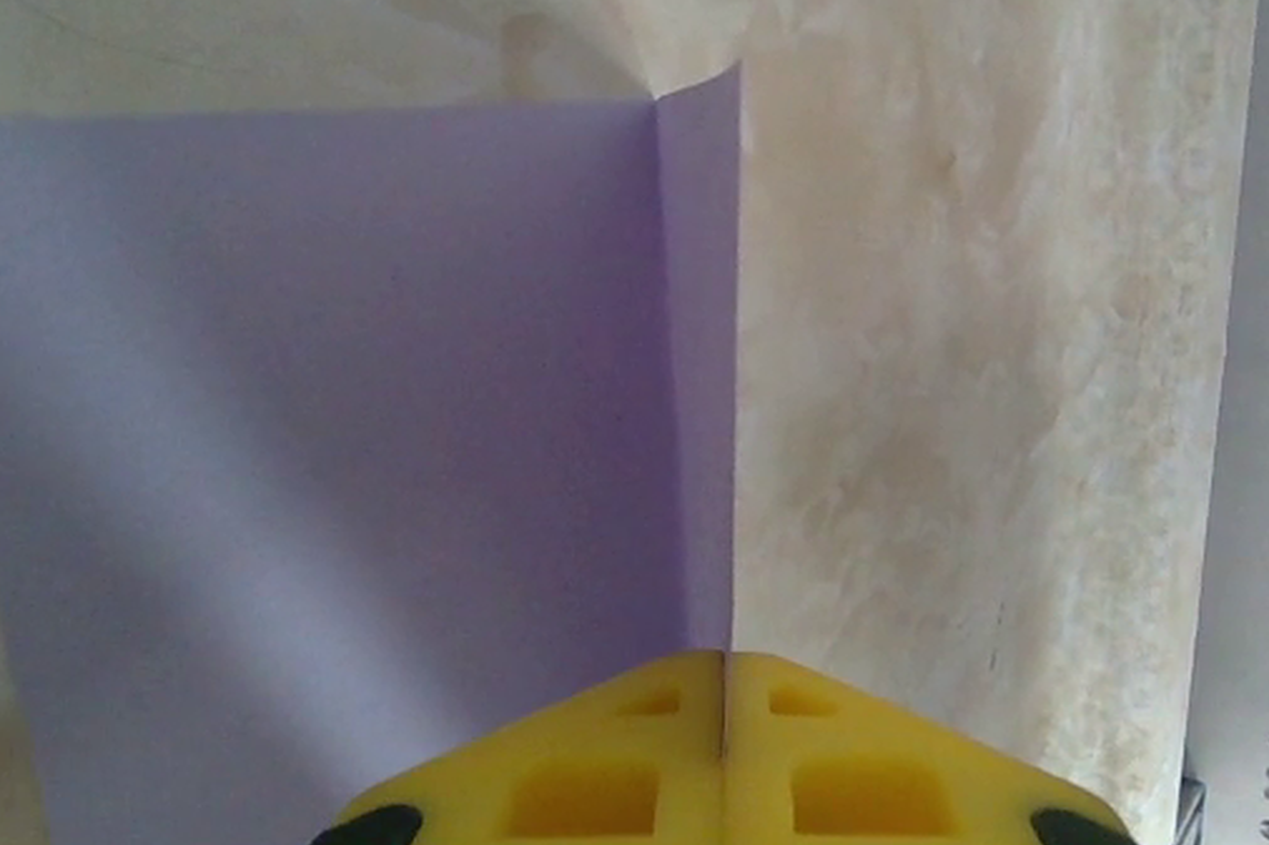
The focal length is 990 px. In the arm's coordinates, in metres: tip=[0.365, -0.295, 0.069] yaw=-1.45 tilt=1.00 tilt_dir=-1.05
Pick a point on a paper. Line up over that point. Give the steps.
Paper: at (327, 397)
Going straight down, the gripper lands at: (384, 587)
Error right in the image ≈ -0.007 m
Error up in the image ≈ 0.025 m
Image right, in the arm's axes = (cos(yaw), sin(yaw)) = (cos(-1.45), sin(-1.45)) = (0.121, -0.993)
Image up, in the arm's axes = (-sin(yaw), cos(yaw)) = (0.993, 0.121)
Move = error right · image right + error up · image up = -0.007 · (0.121, -0.993) + 0.025 · (0.993, 0.121) = (0.024, 0.010) m
New position = tip + move = (0.365, -0.295) + (0.024, 0.010) = (0.389, -0.285) m
Distance to move = √(0.024² + 0.010²) = 0.026 m
Lined up before the move (within 0.02 m)? 0.026 ≥ 0.02, so no
